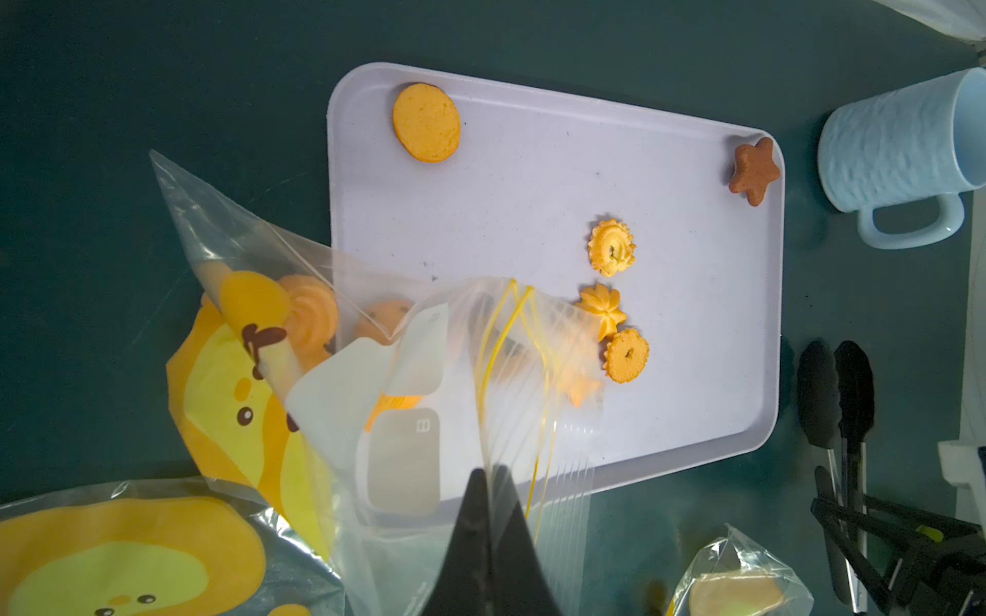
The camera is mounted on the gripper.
In a swap of the brown star cookie near (x=758, y=172) and the round cookie near (x=426, y=114), is the brown star cookie near (x=758, y=172)'s trip across the image toward the left or right? Answer: left
If the photo were flipped vertically, which side would the brown star cookie near (x=758, y=172) be on, left or right? Answer: right
